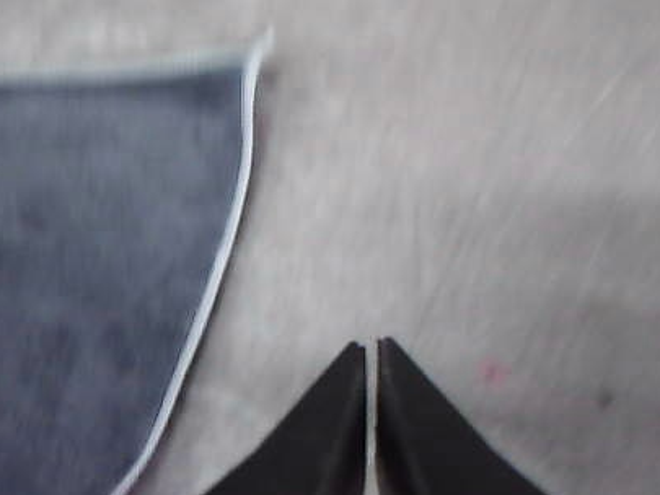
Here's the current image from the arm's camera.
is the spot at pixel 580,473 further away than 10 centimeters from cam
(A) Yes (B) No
(A)
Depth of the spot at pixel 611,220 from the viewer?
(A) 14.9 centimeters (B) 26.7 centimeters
(B)
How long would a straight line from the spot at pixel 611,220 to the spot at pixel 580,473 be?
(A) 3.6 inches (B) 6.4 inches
(A)
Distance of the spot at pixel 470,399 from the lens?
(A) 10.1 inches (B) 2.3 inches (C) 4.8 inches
(A)
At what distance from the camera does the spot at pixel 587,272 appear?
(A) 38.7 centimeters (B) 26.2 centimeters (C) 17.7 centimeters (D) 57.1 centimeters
(B)
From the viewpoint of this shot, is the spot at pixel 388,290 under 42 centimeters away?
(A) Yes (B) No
(A)
